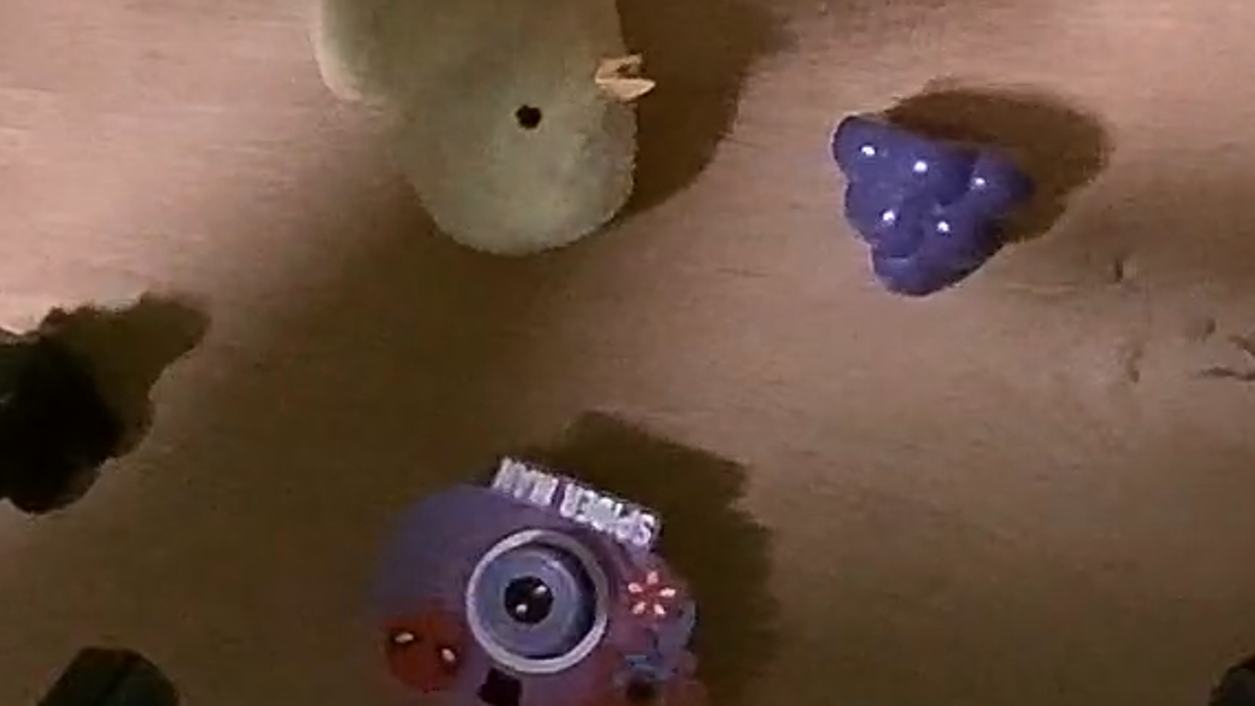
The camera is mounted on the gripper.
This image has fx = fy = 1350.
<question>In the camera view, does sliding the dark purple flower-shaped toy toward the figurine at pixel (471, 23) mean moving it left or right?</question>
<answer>left</answer>
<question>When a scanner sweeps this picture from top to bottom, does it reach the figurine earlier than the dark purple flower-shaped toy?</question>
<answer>yes</answer>
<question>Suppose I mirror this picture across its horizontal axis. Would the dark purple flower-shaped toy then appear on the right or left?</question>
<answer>right</answer>
